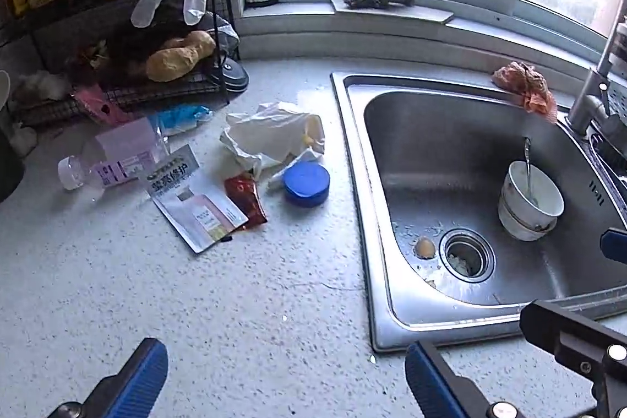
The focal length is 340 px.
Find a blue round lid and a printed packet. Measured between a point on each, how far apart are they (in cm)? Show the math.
Blue round lid: at (307, 185), depth ≈ 30.8 cm
Printed packet: at (196, 202), depth ≈ 32.4 cm
Offset in the image plane ≈ 10.9 cm
Depth offset = 32.4 - 30.8 = 1.6 cm
Total distance = sqrt(offset in the image plane^2 + depth offset^2) = sqrt(10.9^2 + 1.6^2) = 11.0 cm
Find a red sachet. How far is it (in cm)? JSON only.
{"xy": [246, 200], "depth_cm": 31.6}
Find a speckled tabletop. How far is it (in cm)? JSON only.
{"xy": [168, 318], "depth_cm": 26.2}
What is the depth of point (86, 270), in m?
0.291
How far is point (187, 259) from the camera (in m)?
0.293
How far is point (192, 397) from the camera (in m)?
0.226
